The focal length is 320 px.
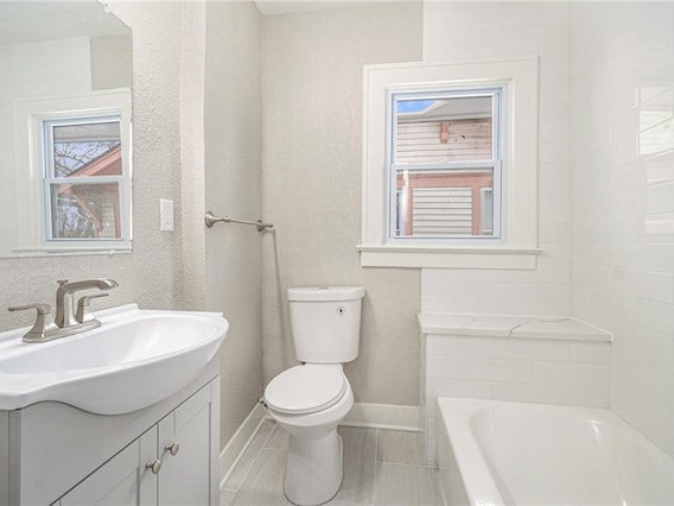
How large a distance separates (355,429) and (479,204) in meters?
1.50

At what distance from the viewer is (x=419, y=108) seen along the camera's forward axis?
6.45 ft

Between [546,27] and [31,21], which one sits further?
[546,27]

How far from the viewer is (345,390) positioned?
4.67 feet

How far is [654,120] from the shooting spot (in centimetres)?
117

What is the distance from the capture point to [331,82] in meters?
1.93

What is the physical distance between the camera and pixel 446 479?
1.35 meters

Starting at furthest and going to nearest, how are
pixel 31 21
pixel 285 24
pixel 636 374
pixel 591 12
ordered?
pixel 285 24 → pixel 591 12 → pixel 636 374 → pixel 31 21

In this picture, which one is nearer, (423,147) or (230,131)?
(230,131)

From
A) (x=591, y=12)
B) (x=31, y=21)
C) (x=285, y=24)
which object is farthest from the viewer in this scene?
(x=285, y=24)

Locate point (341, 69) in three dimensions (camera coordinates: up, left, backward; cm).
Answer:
(108, -2, -192)

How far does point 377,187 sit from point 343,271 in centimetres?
54

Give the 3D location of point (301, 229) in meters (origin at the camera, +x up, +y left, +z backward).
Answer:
(0.14, 0.21, -1.98)

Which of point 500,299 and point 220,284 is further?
point 500,299

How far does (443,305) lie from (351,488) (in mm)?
1003

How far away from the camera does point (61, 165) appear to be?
2.98ft

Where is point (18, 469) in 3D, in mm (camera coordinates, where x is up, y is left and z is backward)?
(-320, 470, -476)

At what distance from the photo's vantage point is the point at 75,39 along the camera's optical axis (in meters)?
0.96

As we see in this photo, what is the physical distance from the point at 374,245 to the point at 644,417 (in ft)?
4.36

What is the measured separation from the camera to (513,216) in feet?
5.90

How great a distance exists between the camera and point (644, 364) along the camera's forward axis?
1223 millimetres

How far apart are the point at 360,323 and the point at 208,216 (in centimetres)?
102

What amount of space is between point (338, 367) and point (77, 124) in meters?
1.45
